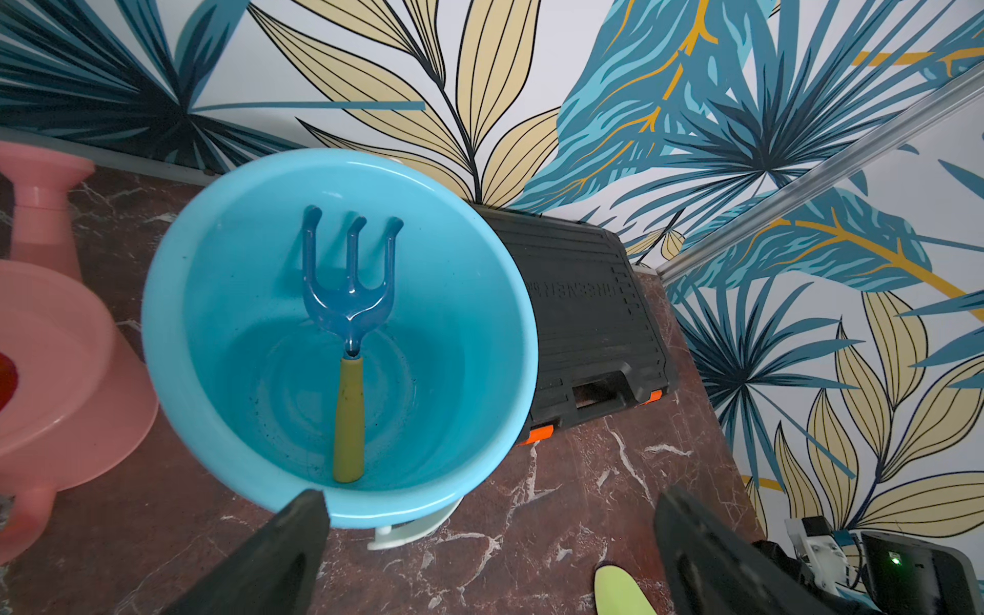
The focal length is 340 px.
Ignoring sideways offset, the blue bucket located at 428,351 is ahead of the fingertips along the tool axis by 24cm.
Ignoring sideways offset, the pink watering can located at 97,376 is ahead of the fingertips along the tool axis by 8cm.
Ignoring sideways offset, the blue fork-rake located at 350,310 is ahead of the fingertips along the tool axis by 18cm.
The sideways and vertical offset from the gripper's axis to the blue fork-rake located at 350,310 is 11cm to the left and 4cm down.
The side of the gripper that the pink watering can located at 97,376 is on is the left.
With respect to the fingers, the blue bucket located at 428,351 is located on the left.
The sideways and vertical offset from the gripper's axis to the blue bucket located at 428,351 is 6cm to the left and 11cm down.
